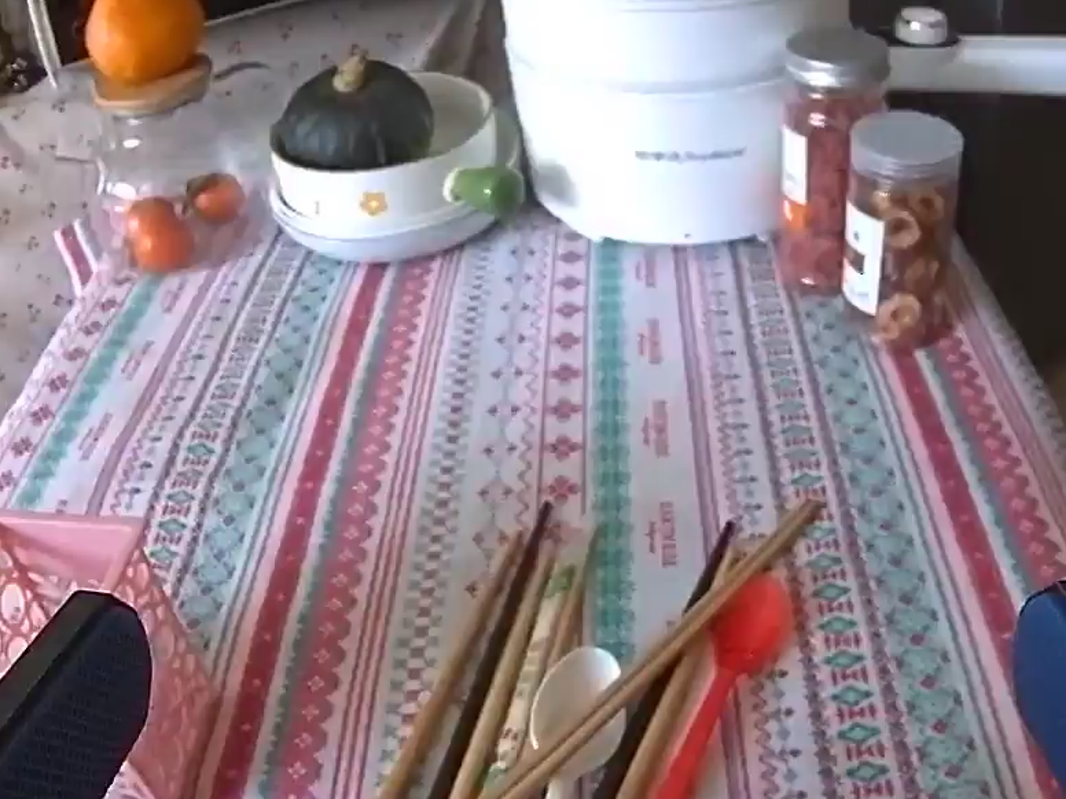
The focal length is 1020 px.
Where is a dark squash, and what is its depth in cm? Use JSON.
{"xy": [357, 124], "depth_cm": 63.6}
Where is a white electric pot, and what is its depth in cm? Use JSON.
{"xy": [653, 103], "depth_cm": 58.5}
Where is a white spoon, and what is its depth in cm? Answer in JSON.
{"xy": [574, 685], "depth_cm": 37.5}
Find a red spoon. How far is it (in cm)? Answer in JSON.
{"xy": [693, 746], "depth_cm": 35.1}
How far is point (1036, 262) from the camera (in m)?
0.882
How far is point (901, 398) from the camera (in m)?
0.521
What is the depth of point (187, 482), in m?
0.498
